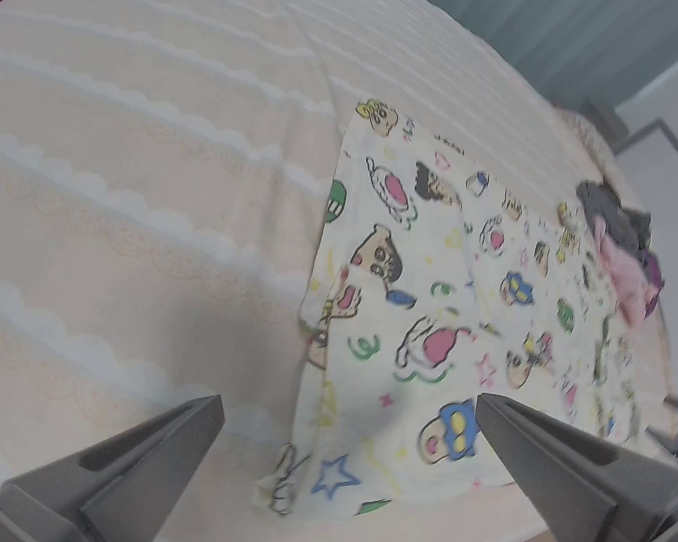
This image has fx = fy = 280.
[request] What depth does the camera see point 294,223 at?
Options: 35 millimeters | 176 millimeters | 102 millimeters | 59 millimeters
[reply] 176 millimeters
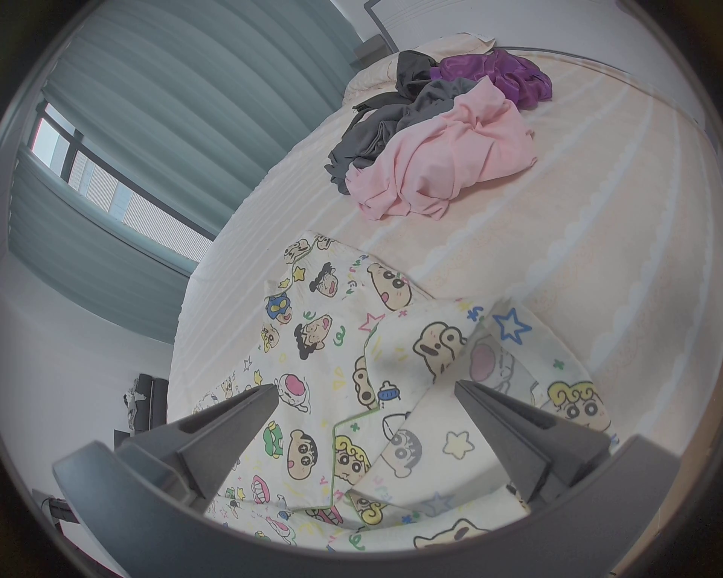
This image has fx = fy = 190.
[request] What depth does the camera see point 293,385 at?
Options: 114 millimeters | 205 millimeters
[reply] 205 millimeters
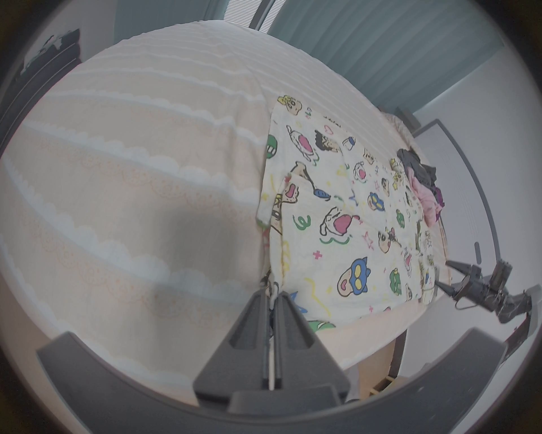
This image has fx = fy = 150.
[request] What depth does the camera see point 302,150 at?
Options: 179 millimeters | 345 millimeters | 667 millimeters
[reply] 179 millimeters
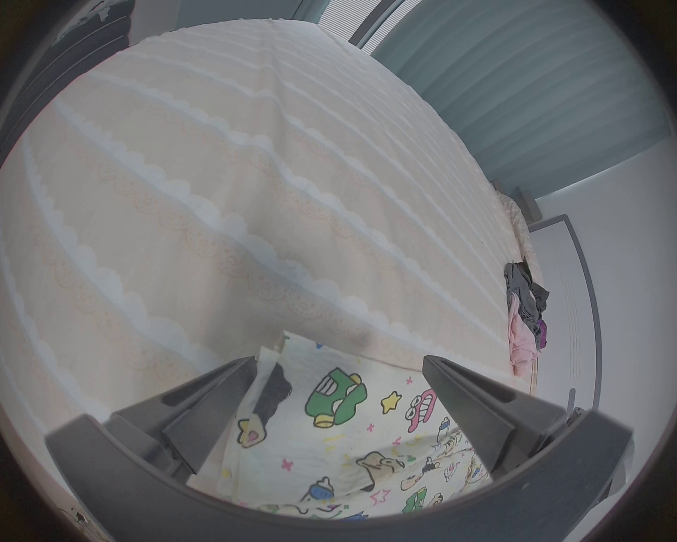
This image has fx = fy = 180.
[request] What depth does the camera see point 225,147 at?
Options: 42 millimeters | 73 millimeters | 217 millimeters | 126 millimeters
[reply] 126 millimeters
